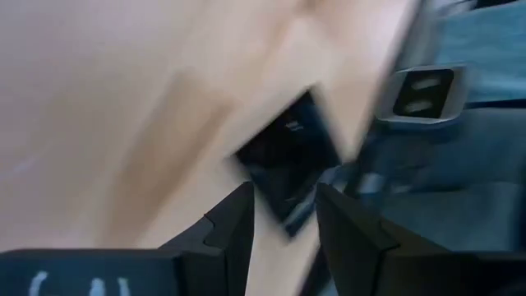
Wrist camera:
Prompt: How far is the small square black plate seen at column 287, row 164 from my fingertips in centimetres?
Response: roughly 4.7cm

